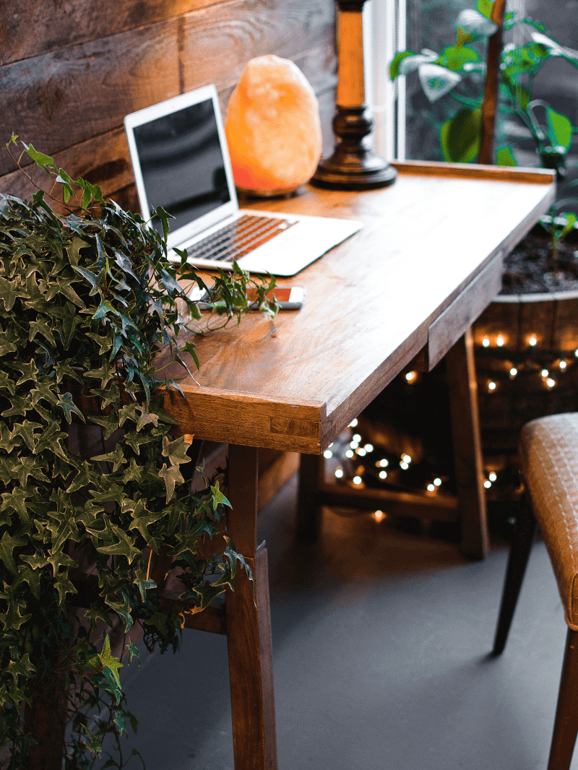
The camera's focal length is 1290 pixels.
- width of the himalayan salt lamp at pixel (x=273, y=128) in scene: 0.5 ft
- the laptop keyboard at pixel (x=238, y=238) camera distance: 6.7 ft
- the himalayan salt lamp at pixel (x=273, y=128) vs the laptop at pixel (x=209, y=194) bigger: the laptop
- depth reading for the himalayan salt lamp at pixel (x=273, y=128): 7.1 ft
